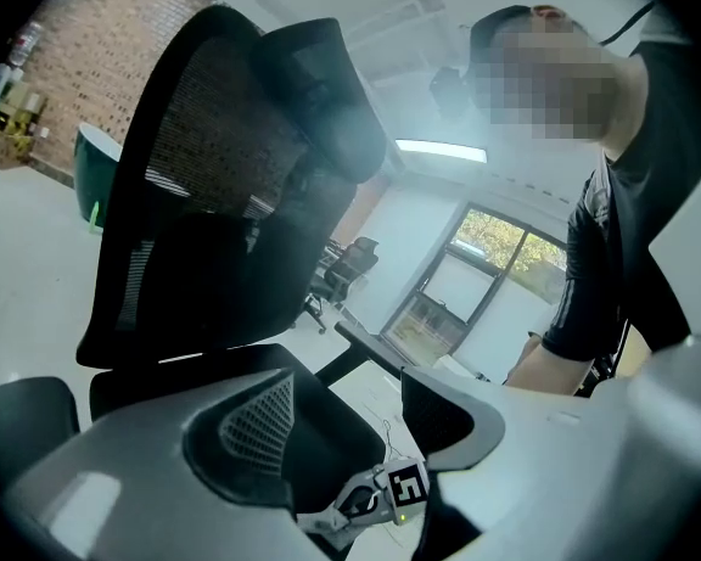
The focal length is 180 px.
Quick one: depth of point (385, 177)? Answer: Approx. 300.0 cm
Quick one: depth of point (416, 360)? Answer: Approx. 246.1 cm
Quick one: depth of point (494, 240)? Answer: Approx. 223.0 cm
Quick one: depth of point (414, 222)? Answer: Approx. 273.1 cm
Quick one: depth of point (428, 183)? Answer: Approx. 274.9 cm
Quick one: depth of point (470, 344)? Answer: Approx. 211.8 cm
